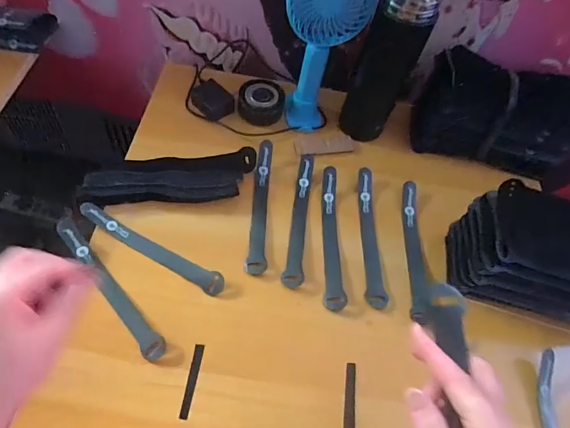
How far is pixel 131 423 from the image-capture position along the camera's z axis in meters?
0.33

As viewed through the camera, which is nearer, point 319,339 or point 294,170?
point 319,339

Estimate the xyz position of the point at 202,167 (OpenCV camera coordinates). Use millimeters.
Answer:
(-118, -64, 529)

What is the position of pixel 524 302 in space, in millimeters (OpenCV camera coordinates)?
(274, 104, 453)

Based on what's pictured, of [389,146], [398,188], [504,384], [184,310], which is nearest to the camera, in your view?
[184,310]

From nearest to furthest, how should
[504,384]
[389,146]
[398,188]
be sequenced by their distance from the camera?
[504,384] → [398,188] → [389,146]

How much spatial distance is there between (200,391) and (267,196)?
0.26m

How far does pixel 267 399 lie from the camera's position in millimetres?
380

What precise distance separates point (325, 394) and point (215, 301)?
156 millimetres

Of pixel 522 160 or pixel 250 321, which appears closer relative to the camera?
pixel 250 321

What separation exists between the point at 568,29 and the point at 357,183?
0.41 m

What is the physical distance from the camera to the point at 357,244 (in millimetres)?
490

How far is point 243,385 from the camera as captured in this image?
1.244 ft

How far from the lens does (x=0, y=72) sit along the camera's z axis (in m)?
0.57

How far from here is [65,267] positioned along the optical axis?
275mm

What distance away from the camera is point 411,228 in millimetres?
516

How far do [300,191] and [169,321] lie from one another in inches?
9.64

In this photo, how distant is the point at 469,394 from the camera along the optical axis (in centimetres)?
24.3

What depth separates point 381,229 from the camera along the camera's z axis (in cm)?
51.1

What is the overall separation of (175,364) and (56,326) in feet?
0.47

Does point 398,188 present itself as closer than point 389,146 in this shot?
Yes

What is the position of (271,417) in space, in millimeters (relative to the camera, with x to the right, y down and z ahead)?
(-14, 210, 373)

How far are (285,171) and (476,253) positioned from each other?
0.26 metres
